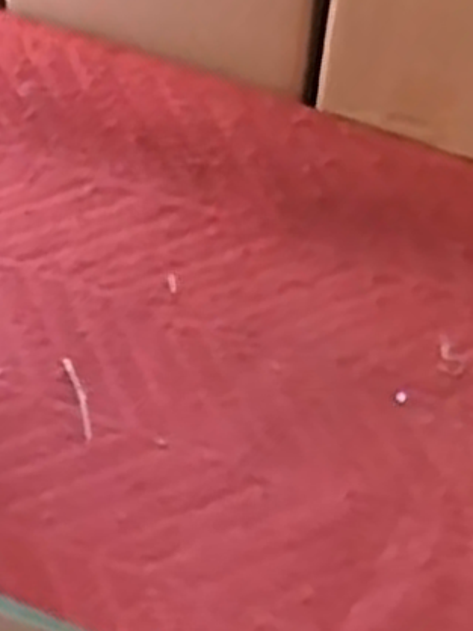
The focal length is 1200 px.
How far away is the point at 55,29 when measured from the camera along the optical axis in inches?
39.15

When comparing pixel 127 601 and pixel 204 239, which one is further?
pixel 204 239

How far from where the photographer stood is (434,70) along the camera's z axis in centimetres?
91.0

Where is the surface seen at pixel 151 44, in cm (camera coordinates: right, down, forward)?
(-7.2, -23.0, 101.0)

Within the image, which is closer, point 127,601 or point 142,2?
point 127,601

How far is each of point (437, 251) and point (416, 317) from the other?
6.0 centimetres

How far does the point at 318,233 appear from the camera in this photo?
964 millimetres

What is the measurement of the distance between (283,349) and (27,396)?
193mm

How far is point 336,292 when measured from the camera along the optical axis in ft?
3.152

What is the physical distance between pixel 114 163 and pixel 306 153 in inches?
6.18

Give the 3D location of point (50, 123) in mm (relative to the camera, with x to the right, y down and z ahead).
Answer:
(-153, -159, 982)

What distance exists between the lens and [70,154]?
98.6cm

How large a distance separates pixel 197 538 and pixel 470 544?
0.187m

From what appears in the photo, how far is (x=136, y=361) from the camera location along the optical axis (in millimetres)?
906

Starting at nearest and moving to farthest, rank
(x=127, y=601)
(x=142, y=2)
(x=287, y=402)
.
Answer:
(x=127, y=601) < (x=287, y=402) < (x=142, y=2)

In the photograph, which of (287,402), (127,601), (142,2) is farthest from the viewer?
(142,2)

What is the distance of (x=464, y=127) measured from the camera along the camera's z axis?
3.078ft

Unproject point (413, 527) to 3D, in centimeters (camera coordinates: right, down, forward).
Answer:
(12.2, 14.6, 83.2)

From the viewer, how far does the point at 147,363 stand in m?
0.903

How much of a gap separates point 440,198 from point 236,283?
0.585 feet

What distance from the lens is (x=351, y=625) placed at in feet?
2.610

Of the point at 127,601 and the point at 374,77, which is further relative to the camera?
the point at 374,77

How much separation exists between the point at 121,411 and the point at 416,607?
0.250 m
